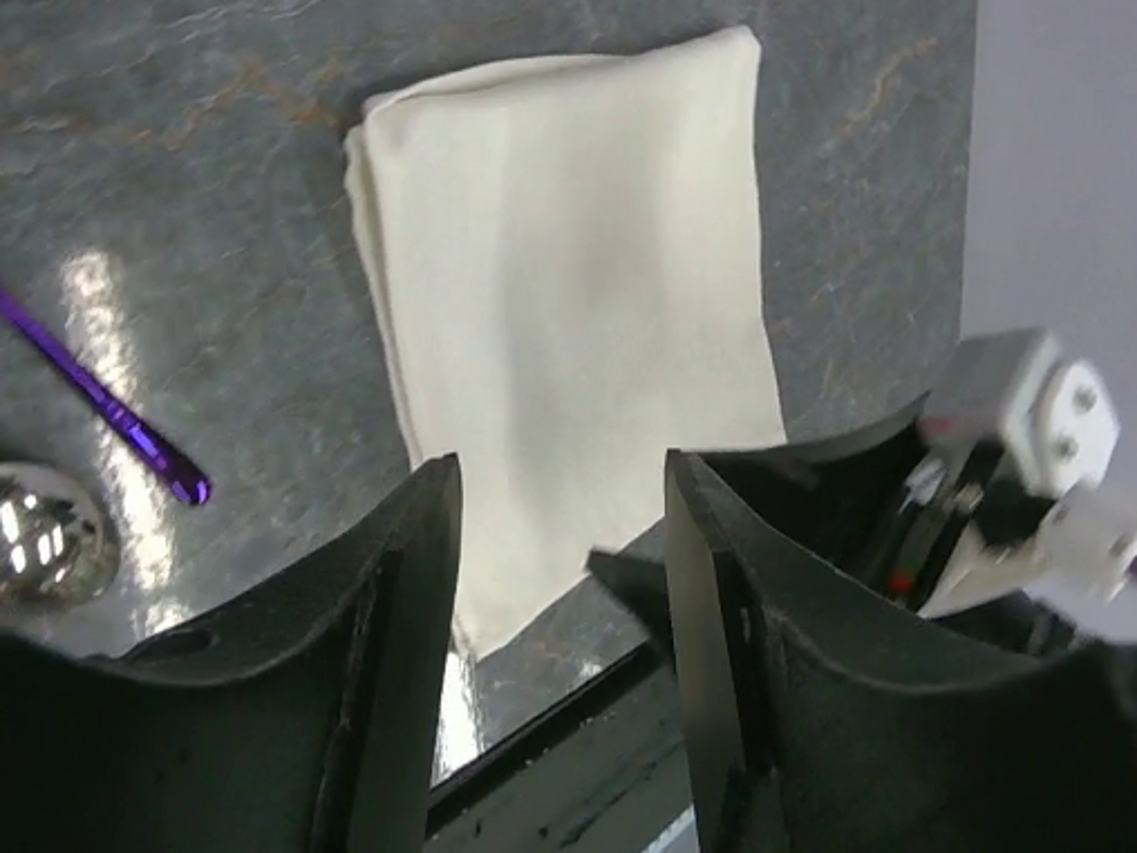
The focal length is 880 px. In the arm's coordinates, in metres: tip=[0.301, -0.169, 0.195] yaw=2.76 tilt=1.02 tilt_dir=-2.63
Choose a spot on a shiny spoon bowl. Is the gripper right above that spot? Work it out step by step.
Shiny spoon bowl: pixel (12, 531)
Where the gripper would land: (147, 357)
Error right in the image ≈ -0.045 m
Error up in the image ≈ -0.044 m
Image right, in the arm's axes = (cos(yaw), sin(yaw)) = (cos(2.76), sin(2.76)) = (-0.928, 0.372)
Image up, in the arm's axes = (-sin(yaw), cos(yaw)) = (-0.372, -0.928)
Move = error right × image right + error up × image up = -0.045 × (-0.928, 0.372) + (-0.044) × (-0.372, -0.928) = (0.058, 0.024) m
Goal = tip + move = (0.301, -0.169) + (0.058, 0.024) = (0.359, -0.145) m
Length of the move = √(0.058² + 0.024²) = 0.063 m
Lined up (within 0.02 m)? 0.063 ≥ 0.02, so no
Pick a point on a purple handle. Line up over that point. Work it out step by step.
Purple handle: pixel (157, 453)
Where the gripper would land: (147, 357)
Error right in the image ≈ 0.001 m
Error up in the image ≈ -0.031 m
Image right, in the arm's axes = (cos(yaw), sin(yaw)) = (cos(2.76), sin(2.76)) = (-0.928, 0.372)
Image up, in the arm's axes = (-sin(yaw), cos(yaw)) = (-0.372, -0.928)
Move = error right × image right + error up × image up = 0.001 × (-0.928, 0.372) + (-0.031) × (-0.372, -0.928) = (0.011, 0.029) m
Goal = tip + move = (0.301, -0.169) + (0.011, 0.029) = (0.312, -0.140) m
Length of the move = √(0.011² + 0.029²) = 0.031 m
Lined up before the move (within 0.02 m)? 0.031 ≥ 0.02, so no
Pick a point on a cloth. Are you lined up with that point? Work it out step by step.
Cloth: pixel (560, 225)
Where the gripper would land: (147, 357)
Error right in the image ≈ 0.186 m
Error up in the image ≈ 0.041 m
Image right, in the arm's axes = (cos(yaw), sin(yaw)) = (cos(2.76), sin(2.76)) = (-0.928, 0.372)
Image up, in the arm's axes = (-sin(yaw), cos(yaw)) = (-0.372, -0.928)
Move = error right × image right + error up × image up = 0.186 × (-0.928, 0.372) + 0.041 × (-0.372, -0.928) = (-0.188, 0.031) m
Goal = tip + move = (0.301, -0.169) + (-0.188, 0.031) = (0.113, -0.138) m
Length of the move = √((-0.188)² + 0.031²) = 0.191 m
Lined up (within 0.02 m)? 0.191 ≥ 0.02, so no
